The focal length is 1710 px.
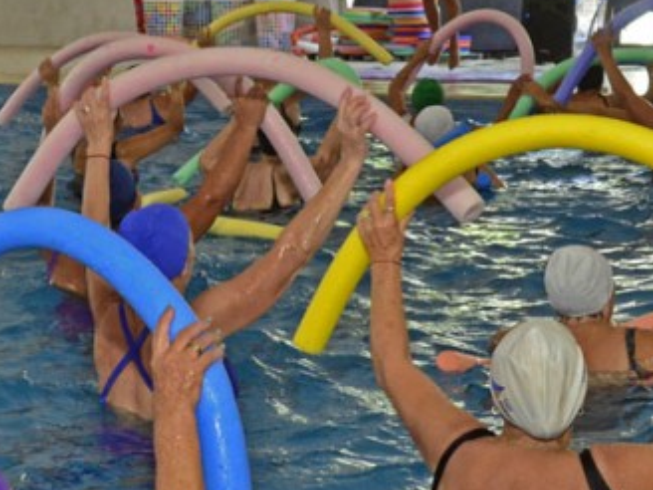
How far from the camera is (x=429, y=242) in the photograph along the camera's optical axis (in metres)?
10.5

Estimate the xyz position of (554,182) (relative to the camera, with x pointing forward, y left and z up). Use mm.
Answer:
(12644, -1652, 459)

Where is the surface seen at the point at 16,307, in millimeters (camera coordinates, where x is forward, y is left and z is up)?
(8568, 1564, -319)

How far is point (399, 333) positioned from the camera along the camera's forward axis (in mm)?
4648

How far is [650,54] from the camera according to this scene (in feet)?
40.6

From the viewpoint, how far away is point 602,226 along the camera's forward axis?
436 inches

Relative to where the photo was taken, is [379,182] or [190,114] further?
[190,114]

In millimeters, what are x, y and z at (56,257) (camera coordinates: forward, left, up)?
(7992, 1270, -62)

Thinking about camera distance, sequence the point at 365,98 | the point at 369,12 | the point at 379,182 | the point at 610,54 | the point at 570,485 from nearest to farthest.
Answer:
1. the point at 570,485
2. the point at 365,98
3. the point at 610,54
4. the point at 379,182
5. the point at 369,12

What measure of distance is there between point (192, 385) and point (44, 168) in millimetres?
3305

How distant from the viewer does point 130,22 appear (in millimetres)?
23228

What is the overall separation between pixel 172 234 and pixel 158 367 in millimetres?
1632

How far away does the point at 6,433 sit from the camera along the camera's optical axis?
662 centimetres

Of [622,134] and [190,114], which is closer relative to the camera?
[622,134]

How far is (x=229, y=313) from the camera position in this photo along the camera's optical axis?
5.52m

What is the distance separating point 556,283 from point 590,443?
2.24ft

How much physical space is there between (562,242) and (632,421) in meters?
3.98

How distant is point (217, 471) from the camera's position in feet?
12.3

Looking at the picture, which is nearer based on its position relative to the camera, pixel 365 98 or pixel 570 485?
pixel 570 485

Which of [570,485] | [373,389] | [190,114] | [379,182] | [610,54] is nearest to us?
[570,485]

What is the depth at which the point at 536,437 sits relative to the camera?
4222 millimetres

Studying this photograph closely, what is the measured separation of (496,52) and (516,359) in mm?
16804

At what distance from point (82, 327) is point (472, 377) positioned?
5.95 ft
